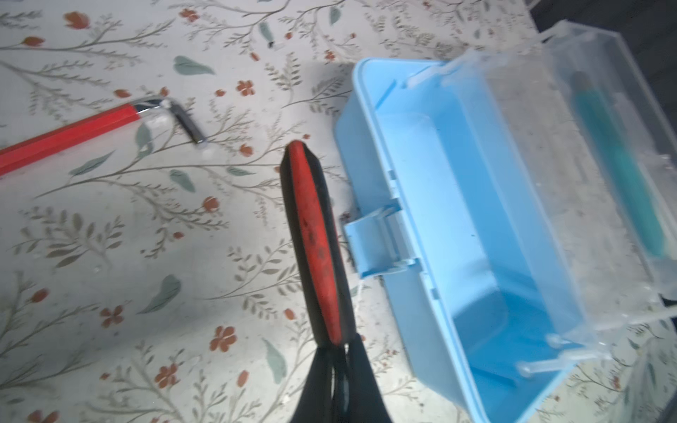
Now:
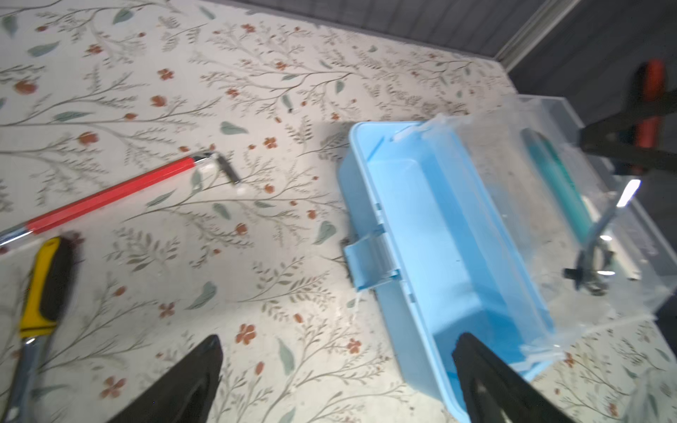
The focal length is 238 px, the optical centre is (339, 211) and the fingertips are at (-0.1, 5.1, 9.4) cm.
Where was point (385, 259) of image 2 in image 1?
[401, 244]
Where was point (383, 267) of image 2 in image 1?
[396, 252]
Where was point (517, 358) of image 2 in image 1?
[540, 347]
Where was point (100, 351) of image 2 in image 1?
[17, 378]
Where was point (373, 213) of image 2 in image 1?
[386, 183]
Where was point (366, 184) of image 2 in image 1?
[376, 145]
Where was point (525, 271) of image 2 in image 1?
[559, 251]
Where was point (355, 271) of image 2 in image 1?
[359, 254]
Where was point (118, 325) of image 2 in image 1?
[40, 342]
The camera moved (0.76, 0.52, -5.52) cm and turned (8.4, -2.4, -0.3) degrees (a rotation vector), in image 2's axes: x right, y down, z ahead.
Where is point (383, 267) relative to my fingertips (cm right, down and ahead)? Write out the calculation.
Same point in image 1: (396, 252)
Lens distortion: small
Without the rotation = (396, 252) rotated by (-8.4, 2.4, 0.3) degrees = (409, 290)
Disparity in x = 409 - 383 = 26 px
Pixels from centre = 409 - 339 = 70 px
Depth = (focal length * move right - pixels from centre * move ahead) / disparity = (238 * 0.76 - 70 * (-5.52)) / 26 = (180.88 - (-386.4)) / 26 = 567.28 / 26 = 21.8 cm
Right of the camera ~ 4.0 cm
Down from the camera ~ 4.7 cm
Offset = (right, down, depth) - fingertips = (4.0, 4.7, 21.8) - (-0.1, 5.1, 9.4) = (4.1, -0.4, 12.4) cm
Between the fingers? no
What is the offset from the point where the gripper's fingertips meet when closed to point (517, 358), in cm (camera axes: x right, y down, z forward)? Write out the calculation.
Same point in image 1: (540, 347)
Lens distortion: small
Without the rotation = (540, 347) rotated by (-8.4, 2.4, 0.3) degrees = (580, 406)
Disparity in x = 580 - 517 = 63 px
Pixels from centre = 580 - 339 = 241 px
Depth = (focal length * move right - pixels from centre * move ahead) / disparity = (238 * 0.76 - 241 * (-5.52)) / 63 = (180.88 - (-1330.32)) / 63 = 1511.2 / 63 = 24.0 cm
Right of the camera ~ 18.0 cm
Down from the camera ~ 13.9 cm
Offset = (right, down, depth) - fingertips = (18.0, 13.9, 24.0) - (-0.1, 5.1, 9.4) = (18.1, 8.8, 14.6) cm
Between the fingers? no
